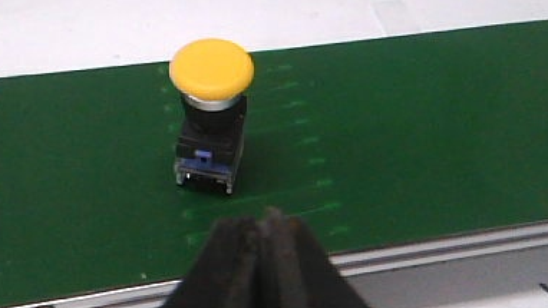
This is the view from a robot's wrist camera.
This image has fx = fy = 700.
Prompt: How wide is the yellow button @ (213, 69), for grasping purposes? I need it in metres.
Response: 0.037 m

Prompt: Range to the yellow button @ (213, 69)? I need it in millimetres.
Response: 313 mm from the camera.

